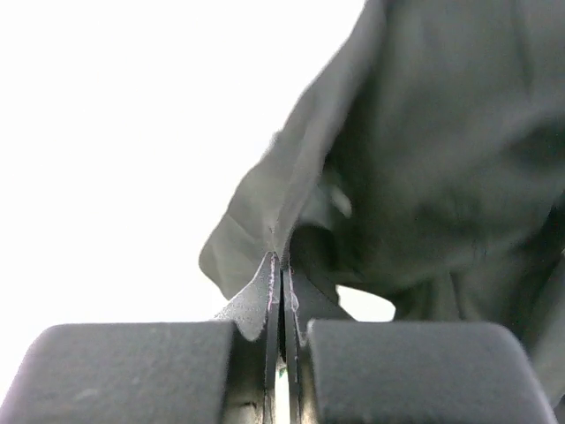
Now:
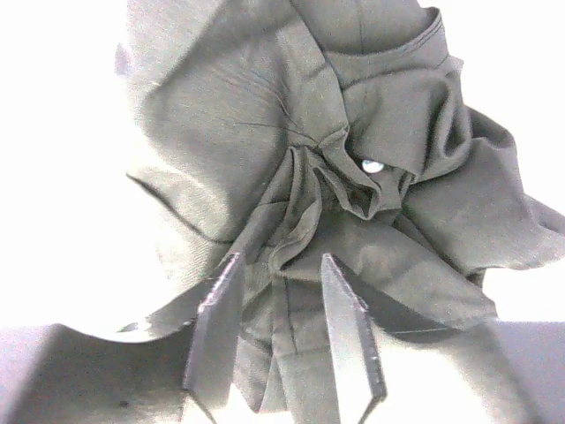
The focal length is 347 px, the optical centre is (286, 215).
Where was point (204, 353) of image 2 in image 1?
on the gripper
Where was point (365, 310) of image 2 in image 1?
on the gripper
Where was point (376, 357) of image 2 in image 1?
on the gripper
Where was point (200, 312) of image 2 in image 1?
on the gripper
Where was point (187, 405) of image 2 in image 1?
on the gripper
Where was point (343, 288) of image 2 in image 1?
on the gripper
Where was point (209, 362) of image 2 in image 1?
on the gripper
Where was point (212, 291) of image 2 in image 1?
on the gripper
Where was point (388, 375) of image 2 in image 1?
on the gripper
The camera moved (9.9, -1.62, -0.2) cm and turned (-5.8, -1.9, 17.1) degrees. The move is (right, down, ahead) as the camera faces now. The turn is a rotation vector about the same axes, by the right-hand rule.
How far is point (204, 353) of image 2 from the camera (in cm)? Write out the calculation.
Match in image 1: it moves with the camera, so can't triangulate
Estimated depth ~ 8.5 cm
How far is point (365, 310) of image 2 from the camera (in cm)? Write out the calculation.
Match in image 1: it moves with the camera, so can't triangulate
Estimated depth ~ 8.5 cm
